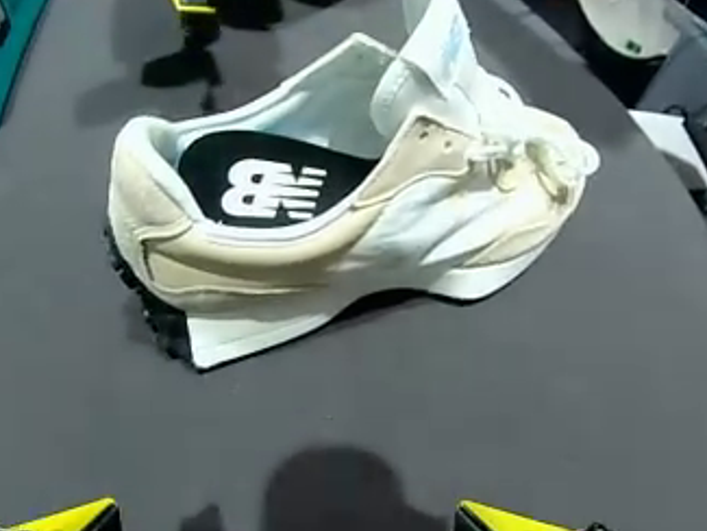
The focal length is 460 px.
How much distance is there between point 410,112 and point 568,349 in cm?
17.7

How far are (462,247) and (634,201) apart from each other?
0.226 m

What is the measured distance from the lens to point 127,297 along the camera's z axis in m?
0.236

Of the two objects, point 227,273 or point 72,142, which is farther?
point 72,142

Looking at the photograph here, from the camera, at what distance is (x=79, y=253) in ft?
0.810

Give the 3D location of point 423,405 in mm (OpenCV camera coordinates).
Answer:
(36, 71, 226)

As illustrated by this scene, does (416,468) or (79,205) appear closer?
(416,468)

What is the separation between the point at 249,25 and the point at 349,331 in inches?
12.84

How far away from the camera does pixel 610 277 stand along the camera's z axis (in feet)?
0.952

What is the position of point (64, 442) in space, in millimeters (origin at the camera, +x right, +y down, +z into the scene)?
(-148, 86, 189)

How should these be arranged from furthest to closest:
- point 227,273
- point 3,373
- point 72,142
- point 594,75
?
1. point 594,75
2. point 72,142
3. point 3,373
4. point 227,273

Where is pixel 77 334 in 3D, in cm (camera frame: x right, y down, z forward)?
(-15.2, 3.3, 22.0)

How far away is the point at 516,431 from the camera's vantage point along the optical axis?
0.225 metres

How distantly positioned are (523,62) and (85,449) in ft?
1.622

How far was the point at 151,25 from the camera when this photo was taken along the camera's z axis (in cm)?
39.2

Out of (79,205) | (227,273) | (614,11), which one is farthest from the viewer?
(614,11)

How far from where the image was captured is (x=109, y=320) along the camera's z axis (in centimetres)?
22.7

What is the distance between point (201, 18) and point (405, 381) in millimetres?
226

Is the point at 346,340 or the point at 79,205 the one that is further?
the point at 79,205

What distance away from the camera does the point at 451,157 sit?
0.183 m

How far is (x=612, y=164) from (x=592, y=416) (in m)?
0.235

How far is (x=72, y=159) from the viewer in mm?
287

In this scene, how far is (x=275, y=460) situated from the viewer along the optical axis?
0.202m
